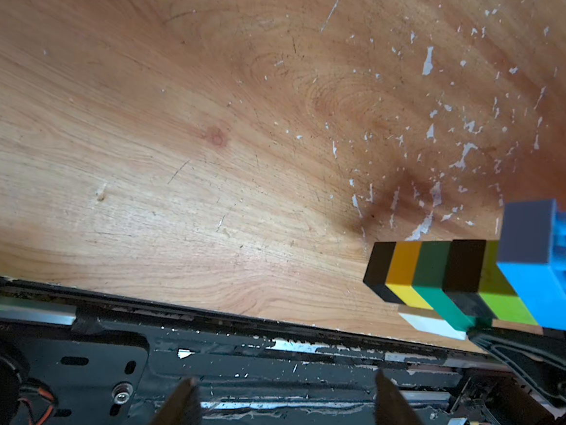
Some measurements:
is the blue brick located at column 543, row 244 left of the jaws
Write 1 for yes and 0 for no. 0
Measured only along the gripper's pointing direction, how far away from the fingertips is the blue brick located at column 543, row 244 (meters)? 0.061 meters
